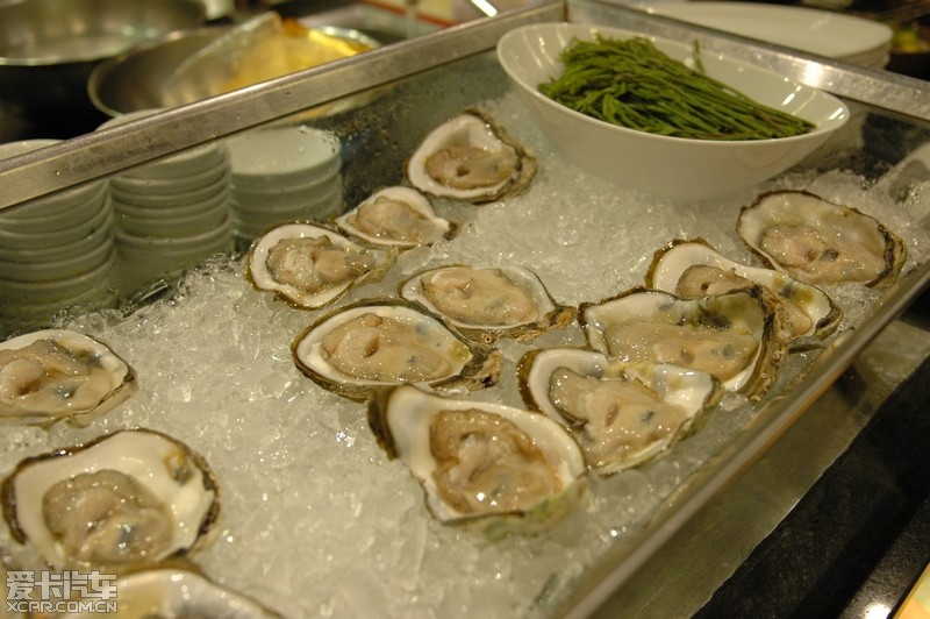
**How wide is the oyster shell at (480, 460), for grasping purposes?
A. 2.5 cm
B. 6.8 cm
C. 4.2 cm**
B. 6.8 cm

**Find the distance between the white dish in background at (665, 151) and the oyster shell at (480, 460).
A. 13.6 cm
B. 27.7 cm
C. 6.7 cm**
B. 27.7 cm

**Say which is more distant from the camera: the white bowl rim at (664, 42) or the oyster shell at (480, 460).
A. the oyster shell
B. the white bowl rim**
B. the white bowl rim

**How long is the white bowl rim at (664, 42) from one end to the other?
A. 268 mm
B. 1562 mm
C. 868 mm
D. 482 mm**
A. 268 mm

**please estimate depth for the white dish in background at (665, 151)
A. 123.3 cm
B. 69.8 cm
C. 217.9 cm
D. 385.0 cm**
B. 69.8 cm

